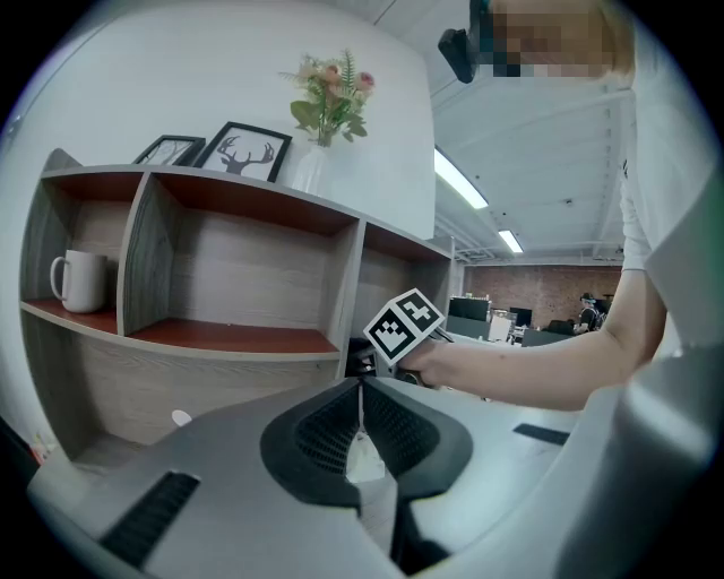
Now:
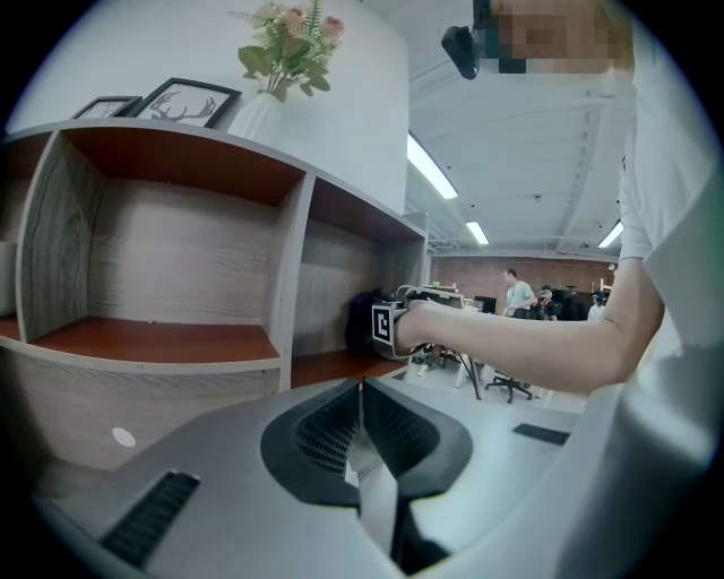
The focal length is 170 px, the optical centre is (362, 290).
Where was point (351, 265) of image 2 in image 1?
[388, 282]
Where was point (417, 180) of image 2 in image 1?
[447, 192]
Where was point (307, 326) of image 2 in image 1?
[351, 332]
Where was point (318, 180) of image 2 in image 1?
[368, 224]
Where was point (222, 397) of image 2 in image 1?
[278, 387]
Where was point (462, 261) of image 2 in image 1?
[496, 271]
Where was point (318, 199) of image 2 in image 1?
[367, 237]
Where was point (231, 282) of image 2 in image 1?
[295, 295]
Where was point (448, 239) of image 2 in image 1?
[481, 248]
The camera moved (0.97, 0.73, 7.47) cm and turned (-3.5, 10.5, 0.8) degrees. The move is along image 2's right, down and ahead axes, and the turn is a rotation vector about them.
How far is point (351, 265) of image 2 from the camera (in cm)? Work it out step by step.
In image 1: (388, 282)
Lens distortion: small
Without the rotation = (388, 282) rotated by (3.5, -10.5, -0.8) degrees = (356, 272)
Parallax in y = 272 - 265 = 7 px, too small to triangulate
Depth by eye ~ 37.9 cm
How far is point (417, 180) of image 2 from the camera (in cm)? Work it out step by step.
In image 1: (447, 192)
Lens distortion: too large to triangulate
Depth by eye ~ 236.3 cm
